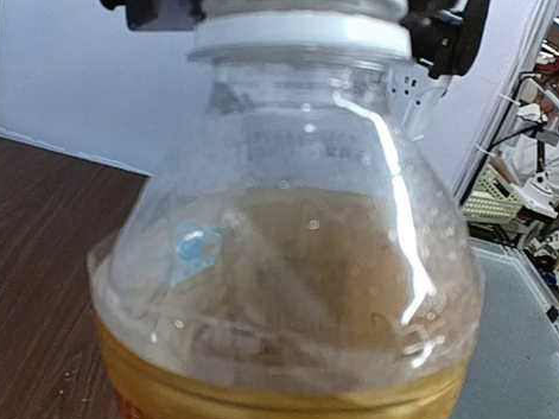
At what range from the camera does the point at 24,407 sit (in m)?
0.29

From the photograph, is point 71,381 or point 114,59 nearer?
point 71,381

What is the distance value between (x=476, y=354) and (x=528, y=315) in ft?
0.74

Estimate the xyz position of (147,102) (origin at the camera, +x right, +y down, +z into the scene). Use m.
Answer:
(-0.244, -0.196, 0.693)

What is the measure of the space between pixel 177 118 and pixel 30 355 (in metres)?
0.49

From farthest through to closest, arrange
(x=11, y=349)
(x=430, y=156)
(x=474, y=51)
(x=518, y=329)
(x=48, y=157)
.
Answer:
(x=430, y=156) → (x=48, y=157) → (x=518, y=329) → (x=474, y=51) → (x=11, y=349)

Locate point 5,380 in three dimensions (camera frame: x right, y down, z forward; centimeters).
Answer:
(-26.8, 16.9, 30.4)

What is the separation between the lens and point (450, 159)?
2.414 ft

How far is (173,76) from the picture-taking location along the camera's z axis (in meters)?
0.67

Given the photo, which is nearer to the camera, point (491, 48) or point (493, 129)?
point (491, 48)

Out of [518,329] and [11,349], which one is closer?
[11,349]

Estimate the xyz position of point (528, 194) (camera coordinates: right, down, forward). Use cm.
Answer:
(83.6, -4.8, 116.4)

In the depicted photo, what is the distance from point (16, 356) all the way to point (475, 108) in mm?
810

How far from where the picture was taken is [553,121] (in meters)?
0.69

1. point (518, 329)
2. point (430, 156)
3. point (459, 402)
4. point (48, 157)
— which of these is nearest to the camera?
point (459, 402)

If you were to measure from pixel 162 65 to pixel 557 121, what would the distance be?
2.658 ft

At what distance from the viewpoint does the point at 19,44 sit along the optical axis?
0.64 meters

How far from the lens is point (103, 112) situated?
0.70m

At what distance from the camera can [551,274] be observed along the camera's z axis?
245.2 centimetres

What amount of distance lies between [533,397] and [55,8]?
3.439 ft

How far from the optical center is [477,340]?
1.847 feet

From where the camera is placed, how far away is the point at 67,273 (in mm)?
453

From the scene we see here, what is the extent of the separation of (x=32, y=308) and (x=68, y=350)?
0.243ft
